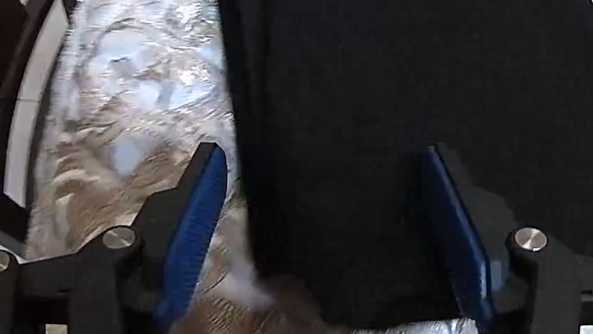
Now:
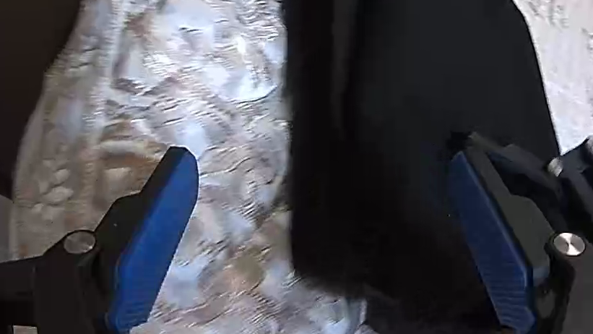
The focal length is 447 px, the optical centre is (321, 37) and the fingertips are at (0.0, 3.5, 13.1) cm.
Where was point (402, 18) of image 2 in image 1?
out of view
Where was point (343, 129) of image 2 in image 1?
[259, 110]
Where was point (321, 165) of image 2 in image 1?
[258, 148]
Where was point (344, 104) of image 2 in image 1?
[260, 84]
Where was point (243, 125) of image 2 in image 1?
[182, 130]
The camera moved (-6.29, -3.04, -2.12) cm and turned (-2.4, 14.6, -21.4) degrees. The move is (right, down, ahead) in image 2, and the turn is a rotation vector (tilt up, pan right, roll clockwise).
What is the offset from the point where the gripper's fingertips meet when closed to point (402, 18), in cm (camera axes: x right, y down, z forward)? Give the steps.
Match in image 1: out of view, so can't triangulate
Depth ≈ 17.6 cm
Right of the camera = (x - centre x) · depth / focal length = (402 - 321) · 17.6 / 447 = 3.2 cm
Down from the camera = (y - centre y) · depth / focal length = (18 - 37) · 17.6 / 447 = -0.7 cm
From the fingertips = (right, down, depth) - fingertips = (3.2, -0.7, 17.6) - (0.0, 3.5, 13.1) = (3.2, -4.2, 4.5) cm
Would the fingertips close on that exact spot? no
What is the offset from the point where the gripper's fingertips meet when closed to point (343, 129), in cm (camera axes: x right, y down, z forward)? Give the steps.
Match in image 1: (259, 110)
Lens distortion: small
Corrected for the turn = (259, 110) rotated by (2.4, -14.6, 21.4) degrees = (118, 44)
Shift in x = 118 - 343 = -225 px
Pixels from centre = 118 - 321 = -203 px
Depth = (focal length · move right - pixels from centre · move ahead) / shift = (447 · (-6.29) - (-203) · (-2.12)) / (-225) = (-2811.63 - 430.36) / (-225) = -3241.99 / (-225) = 14.4 cm
Right of the camera = (x - centre x) · depth / focal length = (343 - 321) · 14.4 / 447 = 0.7 cm
Down from the camera = (y - centre y) · depth / focal length = (129 - 37) · 14.4 / 447 = 3.0 cm
From the fingertips = (right, down, depth) - fingertips = (0.7, 3.0, 14.4) - (0.0, 3.5, 13.1) = (0.7, -0.5, 1.3) cm
Would the fingertips close on that exact spot? maybe
